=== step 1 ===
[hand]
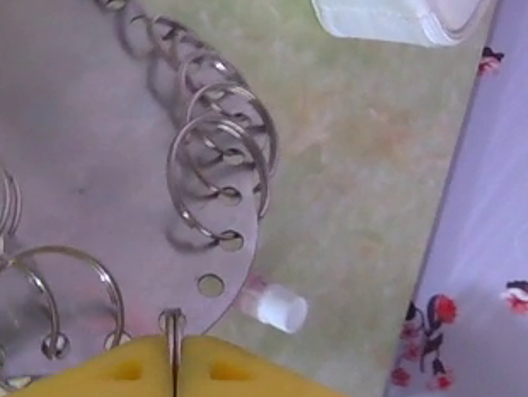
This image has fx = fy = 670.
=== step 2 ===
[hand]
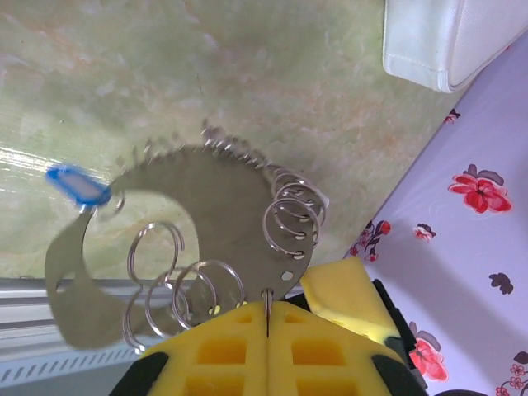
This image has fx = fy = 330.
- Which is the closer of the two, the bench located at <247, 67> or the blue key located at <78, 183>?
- the blue key
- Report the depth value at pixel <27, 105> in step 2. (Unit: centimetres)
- 21.4 cm
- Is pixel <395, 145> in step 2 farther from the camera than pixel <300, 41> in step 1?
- yes
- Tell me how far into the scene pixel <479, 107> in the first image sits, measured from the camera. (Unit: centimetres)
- 82.1 cm
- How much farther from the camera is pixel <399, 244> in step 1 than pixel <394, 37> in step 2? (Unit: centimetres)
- 32.4 cm
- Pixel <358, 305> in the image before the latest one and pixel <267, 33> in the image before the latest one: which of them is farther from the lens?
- pixel <358, 305> in the image before the latest one
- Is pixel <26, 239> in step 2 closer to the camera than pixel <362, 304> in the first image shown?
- yes
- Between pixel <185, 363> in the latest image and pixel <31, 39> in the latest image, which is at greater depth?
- pixel <31, 39> in the latest image
